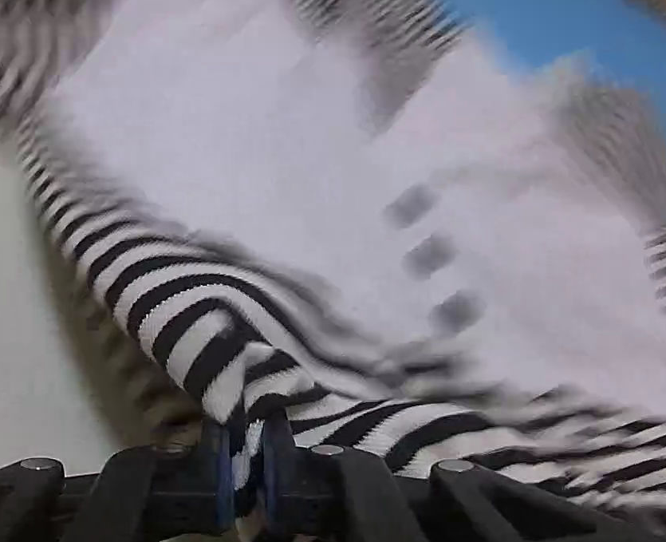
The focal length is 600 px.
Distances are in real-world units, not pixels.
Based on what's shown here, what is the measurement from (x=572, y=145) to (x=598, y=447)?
0.317m

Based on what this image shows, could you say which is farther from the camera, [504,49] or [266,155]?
[504,49]

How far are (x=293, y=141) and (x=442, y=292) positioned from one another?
0.461ft

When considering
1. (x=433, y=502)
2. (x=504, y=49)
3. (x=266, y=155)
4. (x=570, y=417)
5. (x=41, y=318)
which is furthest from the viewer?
(x=504, y=49)

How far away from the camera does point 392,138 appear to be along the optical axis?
0.441m

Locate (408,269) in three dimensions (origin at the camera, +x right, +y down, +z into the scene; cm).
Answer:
(4.6, -0.1, 35.9)

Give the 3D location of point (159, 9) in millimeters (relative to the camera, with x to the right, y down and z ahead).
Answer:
(-143, -225, 459)

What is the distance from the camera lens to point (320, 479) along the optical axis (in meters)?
0.104

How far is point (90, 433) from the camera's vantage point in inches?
9.70

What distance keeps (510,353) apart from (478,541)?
0.283 m

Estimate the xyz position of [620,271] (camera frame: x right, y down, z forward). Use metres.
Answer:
(0.226, -0.001, 0.426)

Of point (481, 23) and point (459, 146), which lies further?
point (481, 23)

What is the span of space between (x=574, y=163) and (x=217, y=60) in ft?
1.055

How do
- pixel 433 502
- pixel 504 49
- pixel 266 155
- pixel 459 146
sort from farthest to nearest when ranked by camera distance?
pixel 504 49 > pixel 459 146 > pixel 266 155 > pixel 433 502

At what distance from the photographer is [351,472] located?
0.096 meters

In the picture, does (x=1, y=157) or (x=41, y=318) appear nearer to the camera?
(x=41, y=318)

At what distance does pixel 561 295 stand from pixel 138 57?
343mm

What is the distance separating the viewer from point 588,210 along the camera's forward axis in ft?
1.512

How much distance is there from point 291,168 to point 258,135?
34 mm

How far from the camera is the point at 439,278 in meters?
0.364

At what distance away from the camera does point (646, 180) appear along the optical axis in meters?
0.551

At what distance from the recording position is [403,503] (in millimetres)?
85

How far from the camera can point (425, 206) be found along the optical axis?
0.401 metres
